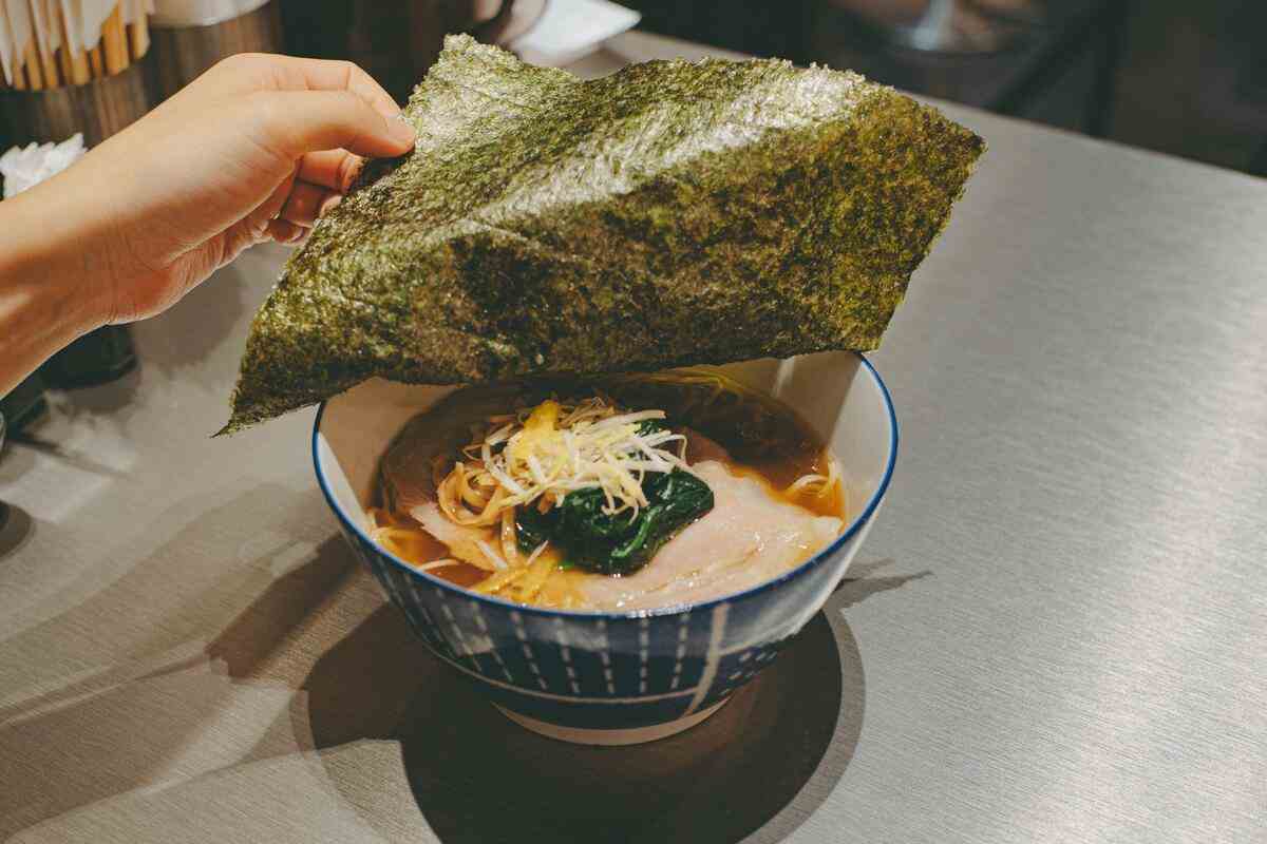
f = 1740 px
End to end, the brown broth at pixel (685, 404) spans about 15.5 cm.
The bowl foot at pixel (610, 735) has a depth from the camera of 57.1 cm.
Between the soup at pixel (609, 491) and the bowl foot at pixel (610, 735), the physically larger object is the soup.
